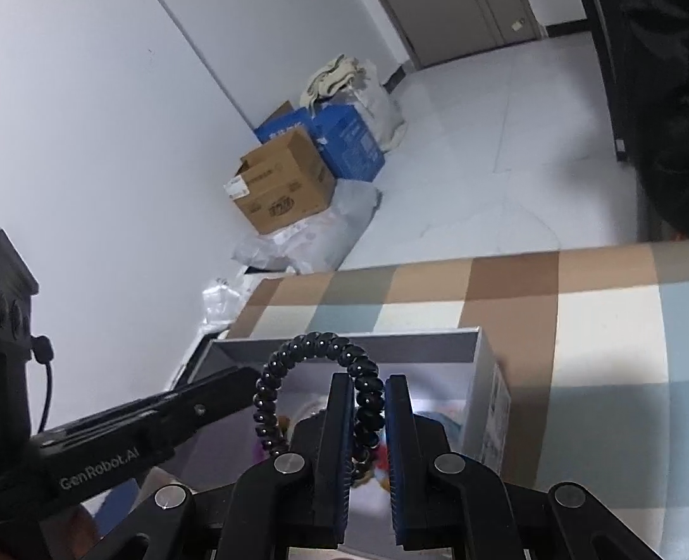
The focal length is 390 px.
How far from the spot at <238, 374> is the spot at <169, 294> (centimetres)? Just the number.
97.1
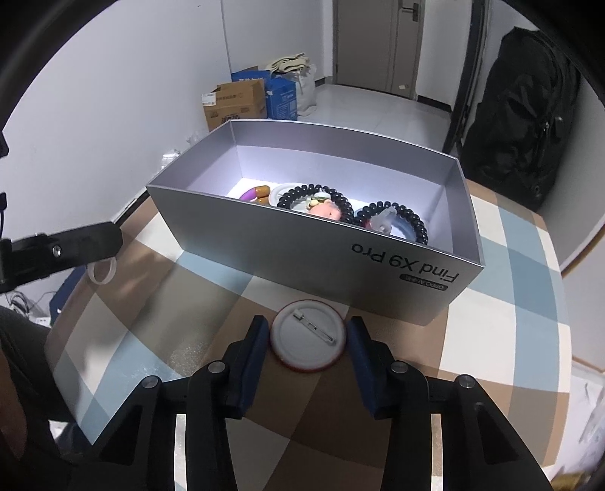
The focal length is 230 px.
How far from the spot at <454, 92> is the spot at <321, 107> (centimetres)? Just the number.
134.4
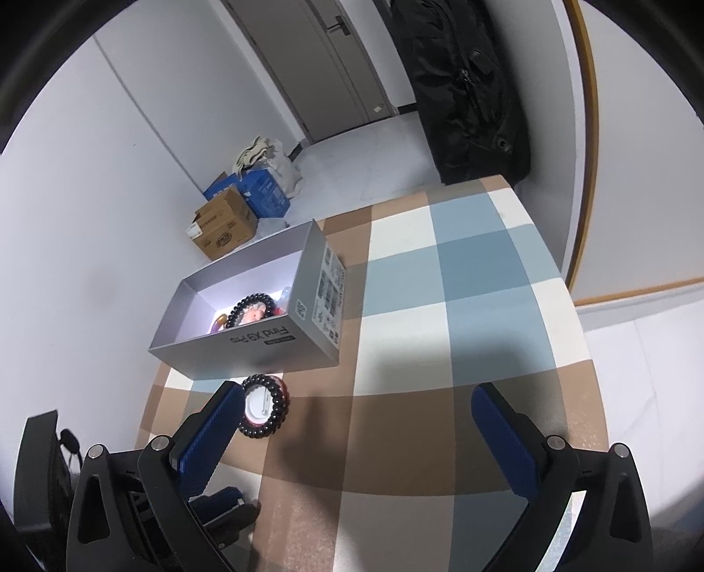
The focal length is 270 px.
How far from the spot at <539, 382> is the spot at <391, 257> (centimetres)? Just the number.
15.7
